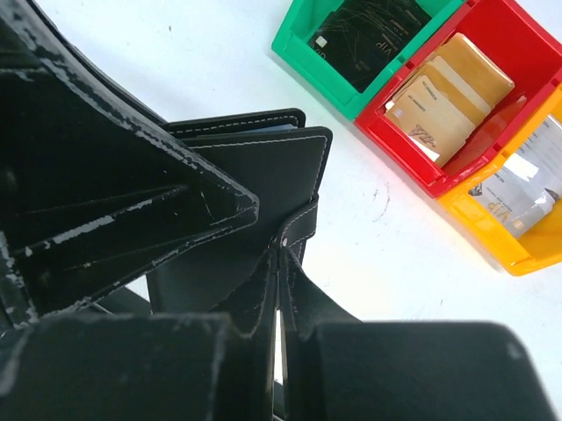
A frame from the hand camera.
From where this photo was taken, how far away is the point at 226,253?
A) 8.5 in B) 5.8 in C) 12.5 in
B) 5.8 in
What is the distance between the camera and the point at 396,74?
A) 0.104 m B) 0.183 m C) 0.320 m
C) 0.320 m
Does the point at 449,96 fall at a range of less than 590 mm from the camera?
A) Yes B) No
A) Yes
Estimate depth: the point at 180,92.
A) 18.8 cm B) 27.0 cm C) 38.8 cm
C) 38.8 cm
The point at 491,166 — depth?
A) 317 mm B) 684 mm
A) 317 mm
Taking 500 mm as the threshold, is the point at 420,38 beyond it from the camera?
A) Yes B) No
B) No
